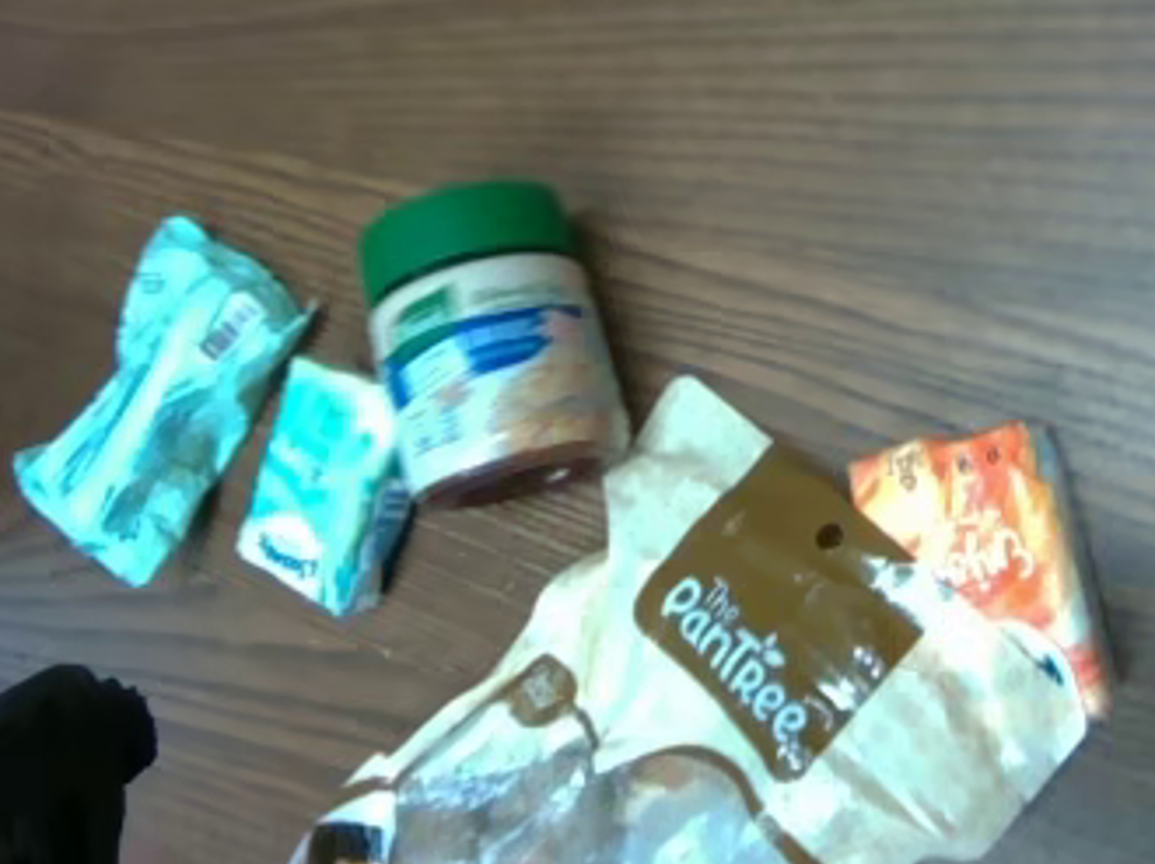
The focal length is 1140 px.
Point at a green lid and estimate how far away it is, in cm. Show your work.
Pixel: (484, 218)
Endpoints: (360, 257), (561, 207)
Apparent span = sqrt((561 - 360)^2 + (257 - 207)^2) = 207 px
Actual span: about 6.1 cm
Distance = focal length * actual span / apparent span = 1140 * 6.1 / 207 = 33.6 cm
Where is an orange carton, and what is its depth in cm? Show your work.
Pixel: (967, 498)
Endpoints: (971, 598), (1065, 494)
Apparent span = sqrt((1065 - 971)^2 + (598 - 494)^2) = 140 px
Actual span: about 3.5 cm
Distance = focal length * actual span / apparent span = 1140 * 3.5 / 140 = 28.5 cm
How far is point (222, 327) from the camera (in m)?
0.41
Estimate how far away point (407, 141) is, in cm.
41.9
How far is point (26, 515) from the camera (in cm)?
48.1
